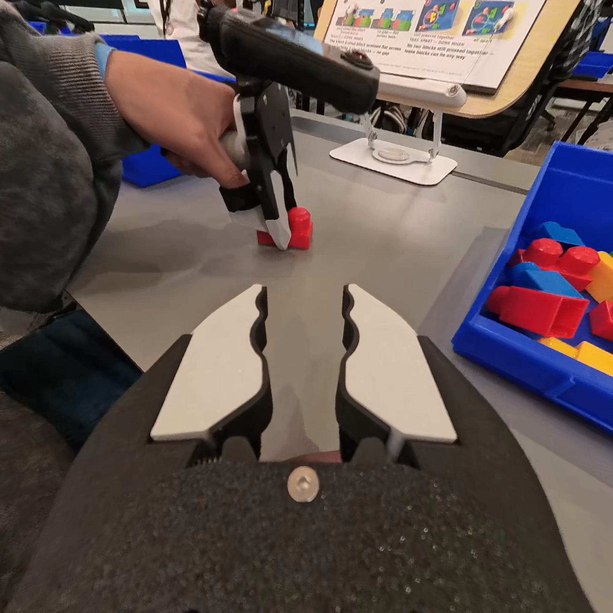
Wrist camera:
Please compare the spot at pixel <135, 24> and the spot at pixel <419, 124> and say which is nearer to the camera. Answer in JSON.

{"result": "spot at pixel <419, 124>"}

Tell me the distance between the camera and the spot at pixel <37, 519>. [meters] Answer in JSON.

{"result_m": 0.190}

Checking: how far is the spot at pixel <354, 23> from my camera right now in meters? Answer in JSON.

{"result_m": 0.398}

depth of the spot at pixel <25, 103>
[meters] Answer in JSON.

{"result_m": 0.166}

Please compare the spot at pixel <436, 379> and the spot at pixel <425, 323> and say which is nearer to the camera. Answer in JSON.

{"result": "spot at pixel <436, 379>"}

